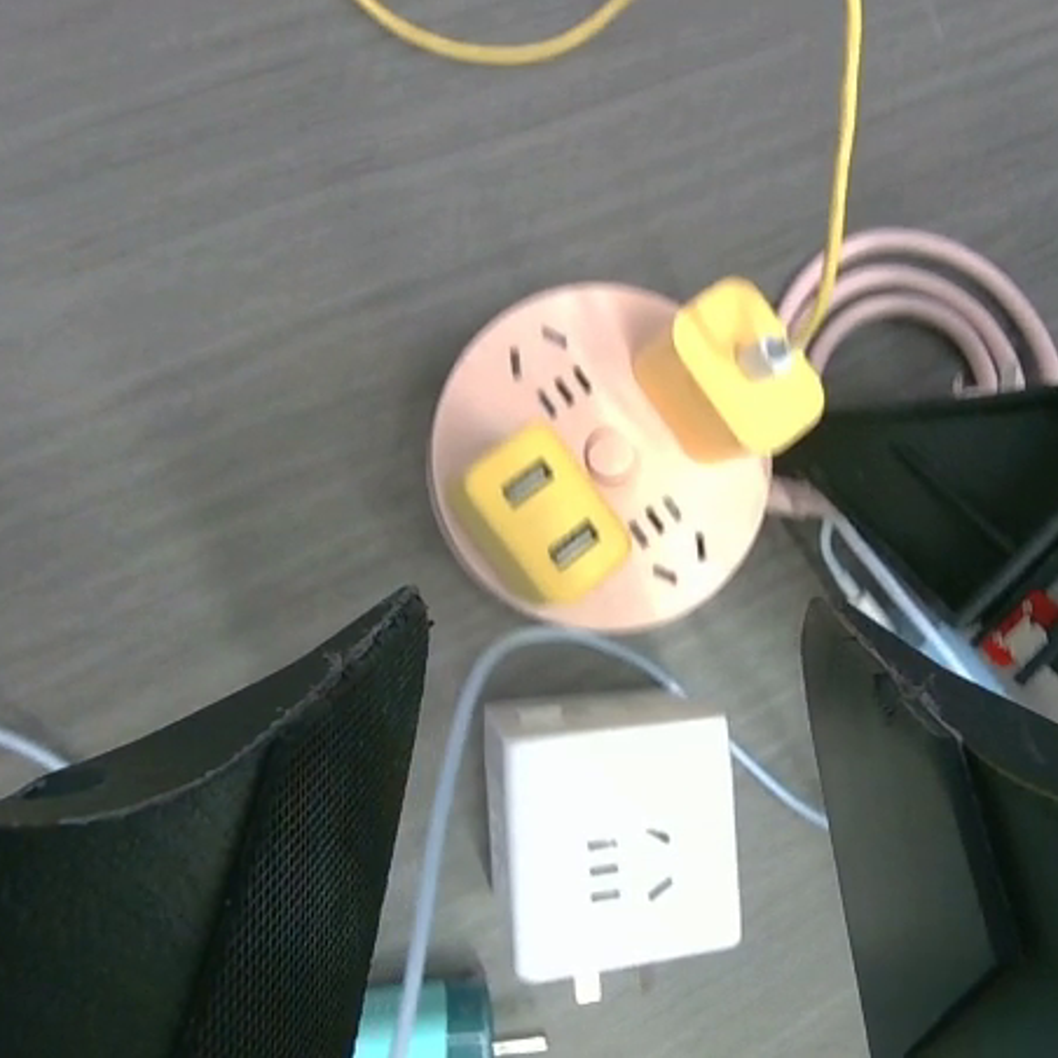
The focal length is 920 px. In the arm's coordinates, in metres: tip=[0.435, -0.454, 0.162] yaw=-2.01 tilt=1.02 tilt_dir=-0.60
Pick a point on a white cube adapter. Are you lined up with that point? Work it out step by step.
White cube adapter: pixel (612, 843)
Spot straight below the gripper: (514, 613)
Gap right in the picture ≈ 0.019 m
Gap up in the picture ≈ -0.056 m
Picture right, in the arm's axes = (cos(yaw), sin(yaw)) = (cos(-2.01), sin(-2.01)) = (-0.425, -0.905)
Picture up, in the arm's axes = (-sin(yaw), cos(yaw)) = (0.905, -0.425)
Move = gap right · picture right + gap up · picture up = 0.019 · (-0.425, -0.905) + (-0.056) · (0.905, -0.425) = (-0.059, 0.007) m
New position = tip + move = (0.435, -0.454) + (-0.059, 0.007) = (0.376, -0.447) m
Length of the move = √((-0.059)² + 0.007²) = 0.059 m
Lined up (within 0.02 m)? 0.059 ≥ 0.02, so no
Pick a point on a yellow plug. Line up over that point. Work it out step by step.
Yellow plug: pixel (740, 371)
Spot straight below the gripper: (514, 613)
Gap right in the picture ≈ 0.046 m
Gap up in the picture ≈ 0.060 m
Picture right, in the arm's axes = (cos(yaw), sin(yaw)) = (cos(-2.01), sin(-2.01)) = (-0.425, -0.905)
Picture up, in the arm's axes = (-sin(yaw), cos(yaw)) = (0.905, -0.425)
Move = gap right · picture right + gap up · picture up = 0.046 · (-0.425, -0.905) + 0.060 · (0.905, -0.425) = (0.035, -0.067) m
New position = tip + move = (0.435, -0.454) + (0.035, -0.067) = (0.470, -0.521) m
Length of the move = √(0.035² + (-0.067)²) = 0.076 m
Lined up to begin with (within 0.02 m)? 0.076 ≥ 0.02, so no
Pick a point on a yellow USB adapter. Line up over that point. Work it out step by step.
Yellow USB adapter: pixel (537, 504)
Spot straight below the gripper: (514, 613)
Gap right in the picture ≈ -0.003 m
Gap up in the picture ≈ 0.026 m
Picture right, in the arm's axes = (cos(yaw), sin(yaw)) = (cos(-2.01), sin(-2.01)) = (-0.425, -0.905)
Picture up, in the arm's axes = (-sin(yaw), cos(yaw)) = (0.905, -0.425)
Move = gap right · picture right + gap up · picture up = -0.003 · (-0.425, -0.905) + 0.026 · (0.905, -0.425) = (0.025, -0.008) m
New position = tip + move = (0.435, -0.454) + (0.025, -0.008) = (0.460, -0.462) m
Length of the move = √(0.025² + (-0.008)²) = 0.026 m
Lined up to begin with (within 0.02 m)? 0.026 ≥ 0.02, so no
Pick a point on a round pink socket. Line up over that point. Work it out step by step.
Round pink socket: pixel (602, 455)
Spot straight below the gripper: (514, 613)
Gap right in the picture ≈ 0.018 m
Gap up in the picture ≈ 0.043 m
Picture right, in the arm's axes = (cos(yaw), sin(yaw)) = (cos(-2.01), sin(-2.01)) = (-0.425, -0.905)
Picture up, in the arm's axes = (-sin(yaw), cos(yaw)) = (0.905, -0.425)
Move = gap right · picture right + gap up · picture up = 0.018 · (-0.425, -0.905) + 0.043 · (0.905, -0.425) = (0.031, -0.035) m
New position = tip + move = (0.435, -0.454) + (0.031, -0.035) = (0.466, -0.489) m
Length of the move = √(0.031² + (-0.035)²) = 0.047 m
Lined up to begin with (within 0.02 m)? 0.047 ≥ 0.02, so no
